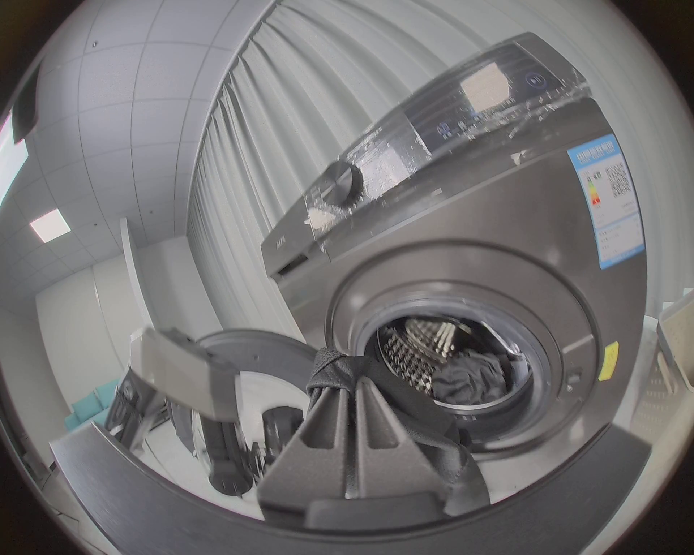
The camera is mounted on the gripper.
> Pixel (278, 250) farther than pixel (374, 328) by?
around 8.1 cm
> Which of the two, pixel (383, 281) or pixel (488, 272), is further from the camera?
pixel (383, 281)
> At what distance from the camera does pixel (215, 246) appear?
around 217.6 cm
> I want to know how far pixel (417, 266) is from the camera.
around 21.5 cm
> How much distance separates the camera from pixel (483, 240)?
around 15.5 cm
